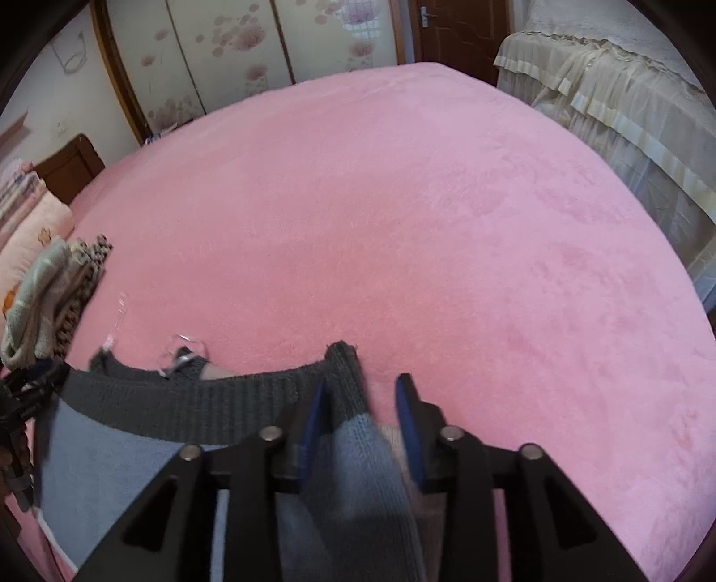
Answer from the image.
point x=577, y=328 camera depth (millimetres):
134
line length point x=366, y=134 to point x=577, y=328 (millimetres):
350
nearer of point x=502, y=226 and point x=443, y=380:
point x=443, y=380
